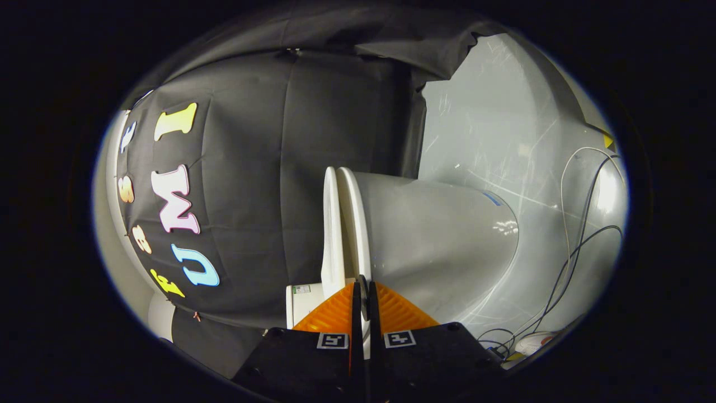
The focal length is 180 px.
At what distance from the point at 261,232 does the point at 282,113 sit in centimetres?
56.1

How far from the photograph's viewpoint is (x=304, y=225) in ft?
2.445

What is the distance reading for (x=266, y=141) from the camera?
1.875 feet

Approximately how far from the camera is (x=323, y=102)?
568 mm

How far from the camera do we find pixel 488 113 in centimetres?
37.6

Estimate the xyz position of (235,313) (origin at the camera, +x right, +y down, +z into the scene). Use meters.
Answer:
(-0.898, 0.848, 0.842)

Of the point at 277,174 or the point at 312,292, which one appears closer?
the point at 312,292

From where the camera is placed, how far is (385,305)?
0.098 m

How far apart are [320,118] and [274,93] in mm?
231

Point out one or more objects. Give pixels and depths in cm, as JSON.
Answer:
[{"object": "bare grey panel", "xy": [493, 117], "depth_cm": 36.3}]

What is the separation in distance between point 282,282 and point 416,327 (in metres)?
0.958

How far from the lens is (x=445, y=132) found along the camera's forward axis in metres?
0.577

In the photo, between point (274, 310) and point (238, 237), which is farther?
point (274, 310)

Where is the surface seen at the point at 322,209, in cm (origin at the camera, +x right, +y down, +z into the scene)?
(-16.6, 0.3, 73.8)

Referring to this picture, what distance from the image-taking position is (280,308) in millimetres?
907

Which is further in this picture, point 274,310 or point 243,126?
point 274,310

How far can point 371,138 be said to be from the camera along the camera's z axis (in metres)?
0.676

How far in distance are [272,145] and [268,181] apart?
159 mm
